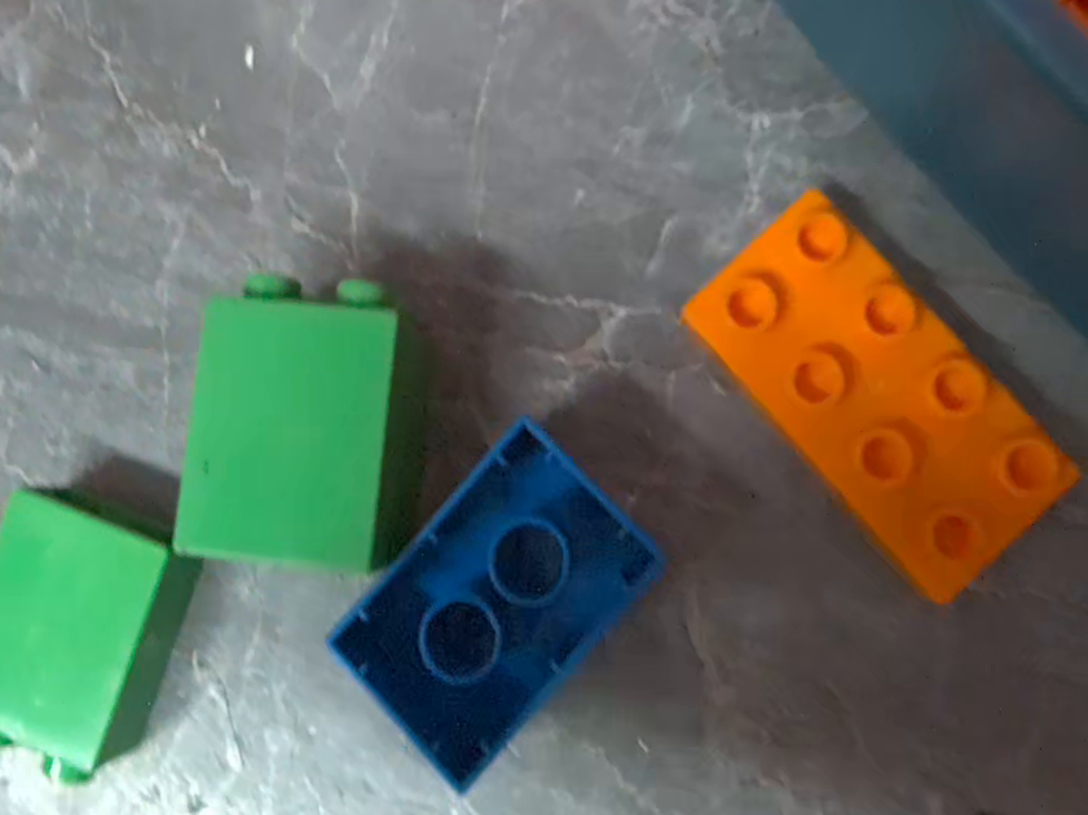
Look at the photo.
1. To check whether a tray fits between them, you run a ruler from the orange brick located at (924,445) toward the blue brick located at (527,563). Which way in the picture does it point, left or right?
Left.
2. Would the orange brick located at (924,445) be on the left or right hand side of a person facing the camera head-on?
Left.
